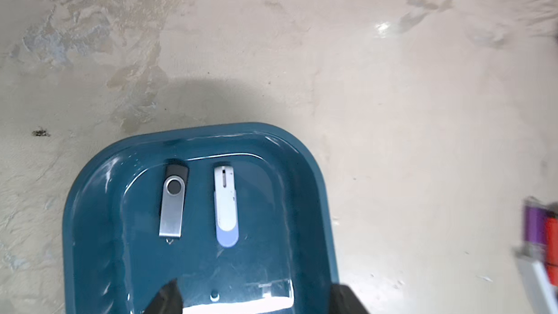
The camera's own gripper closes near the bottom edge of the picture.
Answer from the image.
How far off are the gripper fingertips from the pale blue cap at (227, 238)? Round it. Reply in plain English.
The gap between the jaw tips and the pale blue cap at (227, 238) is about 15 cm.
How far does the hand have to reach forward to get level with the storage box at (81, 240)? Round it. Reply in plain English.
The storage box at (81, 240) lies ahead of the gripper tips, along the gripper axis, by 8 cm.
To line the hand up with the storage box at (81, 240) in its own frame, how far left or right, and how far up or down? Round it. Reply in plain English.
To center the storage box at (81, 240) on the tool axis, the gripper moves 11 cm left and 5 cm down.
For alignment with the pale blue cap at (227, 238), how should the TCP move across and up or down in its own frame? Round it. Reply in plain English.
The alignment correction needed for the pale blue cap at (227, 238) in gripper coordinates is 3 cm left and 9 cm down.
